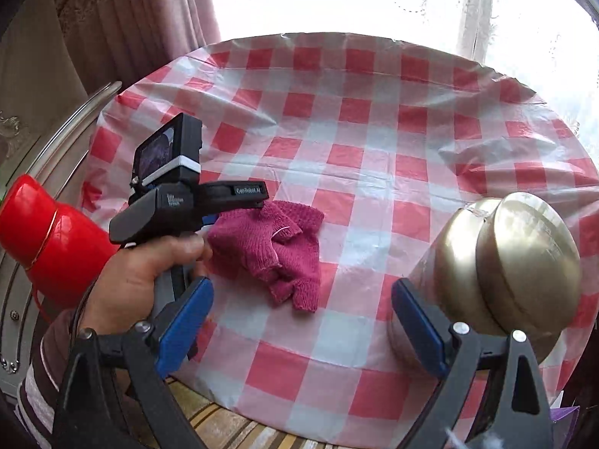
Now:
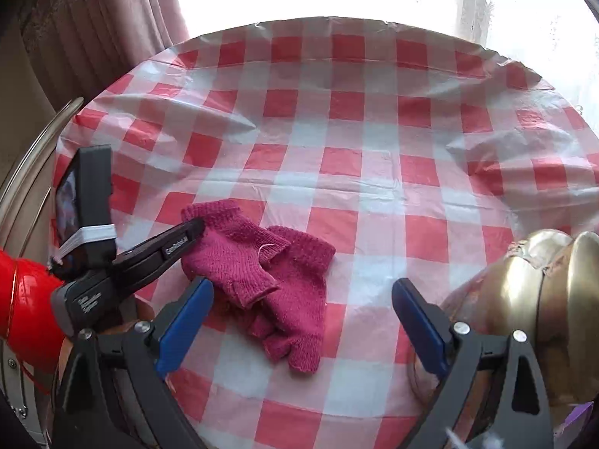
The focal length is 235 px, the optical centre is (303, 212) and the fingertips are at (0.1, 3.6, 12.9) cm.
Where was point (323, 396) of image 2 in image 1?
[312, 342]
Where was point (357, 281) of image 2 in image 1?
[349, 247]
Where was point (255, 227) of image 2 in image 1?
[271, 208]
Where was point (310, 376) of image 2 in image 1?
[305, 319]
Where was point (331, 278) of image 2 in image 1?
[328, 243]
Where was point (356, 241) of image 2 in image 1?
[351, 217]
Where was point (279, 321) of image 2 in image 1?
[284, 267]
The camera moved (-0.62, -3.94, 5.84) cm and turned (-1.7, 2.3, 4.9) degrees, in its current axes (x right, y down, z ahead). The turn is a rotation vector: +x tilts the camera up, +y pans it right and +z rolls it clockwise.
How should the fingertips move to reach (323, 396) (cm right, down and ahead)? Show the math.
Match in image 1: (312, 342)
Lens distortion: too large to triangulate
Depth: about 16.3 cm
Right of the camera: about 1.8 cm
Down from the camera: about 16.7 cm
Offset = (right, down, depth) - fingertips = (1.8, 16.7, 16.3) - (0.1, 3.6, 12.9) = (1.7, 13.1, 3.4) cm
If I closed now, would that point be between the fingertips? no
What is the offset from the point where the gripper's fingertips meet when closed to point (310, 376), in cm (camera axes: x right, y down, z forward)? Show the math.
Match in image 1: (305, 319)
Lens distortion: too large to triangulate
Depth: about 17.5 cm
Right of the camera: about 0.7 cm
Down from the camera: about 14.9 cm
Offset = (right, down, depth) - fingertips = (0.7, 14.9, 17.5) - (0.1, 3.6, 12.9) = (0.6, 11.3, 4.6) cm
If I closed now, would that point be between the fingertips? no
